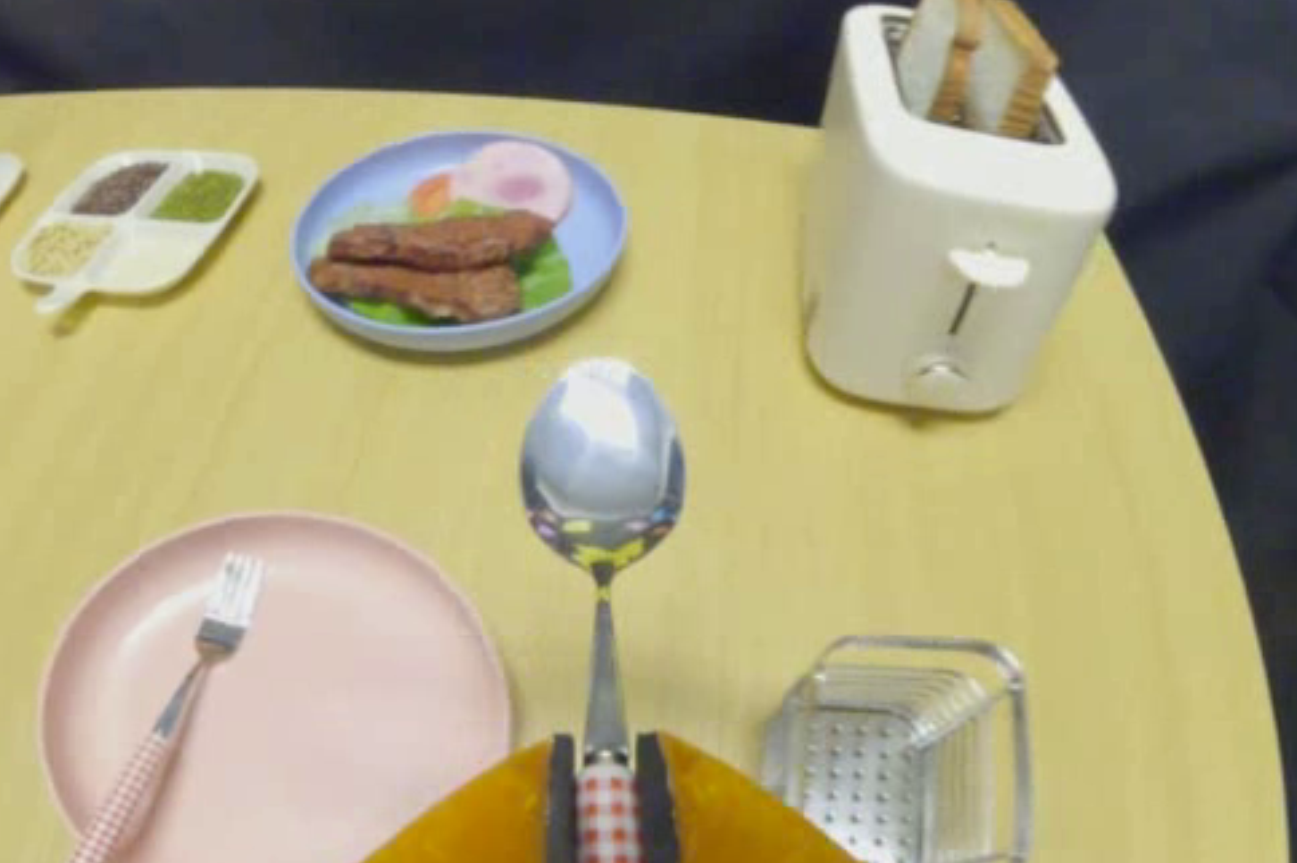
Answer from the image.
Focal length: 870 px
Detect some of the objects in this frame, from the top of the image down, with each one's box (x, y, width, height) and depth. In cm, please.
white toaster: [801, 5, 316, 408]; 37.6 cm
blue plate: [289, 131, 338, 223]; 53.3 cm
white divided dish: [11, 147, 249, 167]; 49.4 cm
grilled meat: [327, 212, 225, 59]; 49.1 cm
grilled meat: [311, 255, 209, 69]; 46.0 cm

